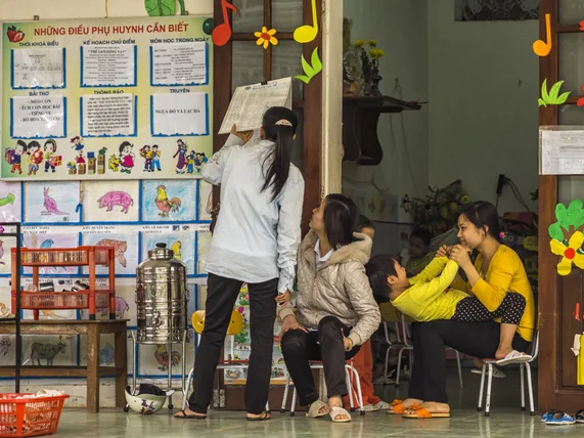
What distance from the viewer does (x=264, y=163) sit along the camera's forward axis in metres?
11.3

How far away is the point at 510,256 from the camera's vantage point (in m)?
11.9

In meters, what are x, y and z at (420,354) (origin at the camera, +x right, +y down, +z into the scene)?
(0.72, 0.76, 11.81)

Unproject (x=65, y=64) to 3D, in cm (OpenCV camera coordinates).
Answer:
(-143, -97, 1332)

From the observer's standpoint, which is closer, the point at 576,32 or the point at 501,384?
the point at 576,32

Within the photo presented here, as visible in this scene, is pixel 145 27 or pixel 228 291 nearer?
pixel 228 291

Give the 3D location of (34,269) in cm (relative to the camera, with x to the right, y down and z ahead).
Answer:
(-159, 31, 1305)

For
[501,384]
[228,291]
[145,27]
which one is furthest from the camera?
[501,384]

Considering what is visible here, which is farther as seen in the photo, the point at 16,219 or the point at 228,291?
the point at 16,219

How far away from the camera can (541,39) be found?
11877 millimetres

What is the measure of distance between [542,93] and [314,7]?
5.05ft

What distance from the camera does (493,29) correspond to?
2166 centimetres

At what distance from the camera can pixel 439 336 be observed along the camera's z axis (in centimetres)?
1172

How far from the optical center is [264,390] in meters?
11.1

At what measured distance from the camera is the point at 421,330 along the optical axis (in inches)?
463

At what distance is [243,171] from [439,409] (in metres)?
1.71

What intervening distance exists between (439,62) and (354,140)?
556 centimetres

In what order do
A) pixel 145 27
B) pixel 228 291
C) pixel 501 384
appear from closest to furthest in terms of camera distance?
pixel 228 291
pixel 145 27
pixel 501 384

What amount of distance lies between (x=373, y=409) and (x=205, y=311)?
1414 mm

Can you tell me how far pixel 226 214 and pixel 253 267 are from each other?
36 cm

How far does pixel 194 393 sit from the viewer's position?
11.3 meters

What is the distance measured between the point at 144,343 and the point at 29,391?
1.11 metres

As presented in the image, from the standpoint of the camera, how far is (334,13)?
12733mm
